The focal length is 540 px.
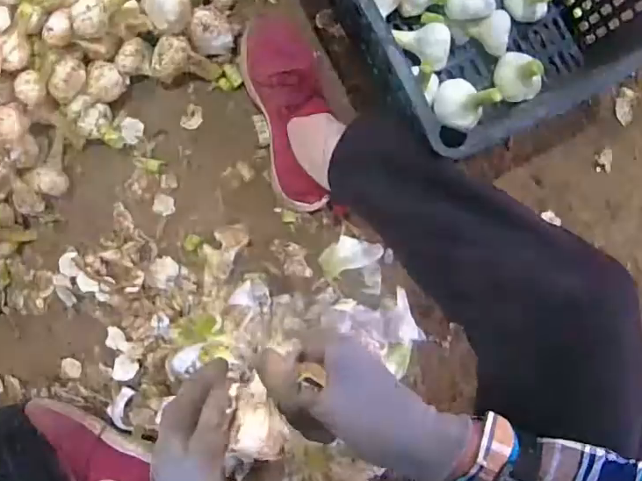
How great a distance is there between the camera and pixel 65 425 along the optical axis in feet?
2.056

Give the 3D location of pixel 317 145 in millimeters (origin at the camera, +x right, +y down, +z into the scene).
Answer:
(-3, -100, 562)

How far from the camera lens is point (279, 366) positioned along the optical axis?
331 millimetres

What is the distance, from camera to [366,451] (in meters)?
0.339

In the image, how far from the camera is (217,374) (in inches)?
13.26

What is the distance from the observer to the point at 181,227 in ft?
2.231

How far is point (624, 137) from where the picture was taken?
66.7 cm

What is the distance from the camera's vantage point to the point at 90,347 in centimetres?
70.4

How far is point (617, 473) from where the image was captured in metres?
0.316

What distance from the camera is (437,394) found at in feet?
2.282

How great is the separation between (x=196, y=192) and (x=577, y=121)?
1.693 feet

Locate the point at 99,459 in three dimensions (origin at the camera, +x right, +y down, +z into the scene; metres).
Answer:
(-0.284, 0.302, 0.639)

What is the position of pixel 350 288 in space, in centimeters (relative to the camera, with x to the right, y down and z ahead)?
(3.7, 6.0, 67.2)
